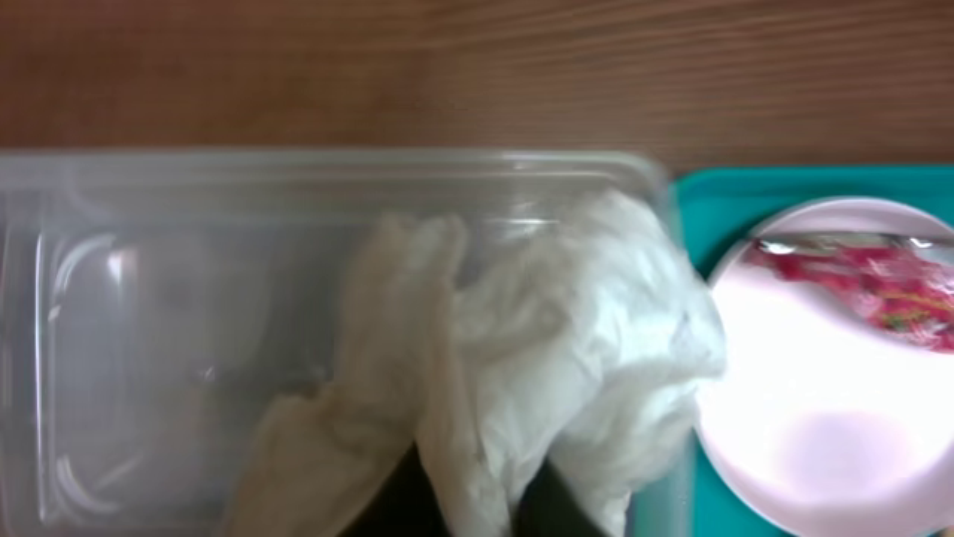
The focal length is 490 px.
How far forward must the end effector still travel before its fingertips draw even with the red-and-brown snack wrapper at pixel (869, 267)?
Approx. 15.0 centimeters.
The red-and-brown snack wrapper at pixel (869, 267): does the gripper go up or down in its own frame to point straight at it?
Down.
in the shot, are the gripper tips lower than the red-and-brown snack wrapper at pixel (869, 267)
Yep.
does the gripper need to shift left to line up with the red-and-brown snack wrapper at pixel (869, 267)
nope
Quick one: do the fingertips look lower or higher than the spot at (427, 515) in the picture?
Higher.
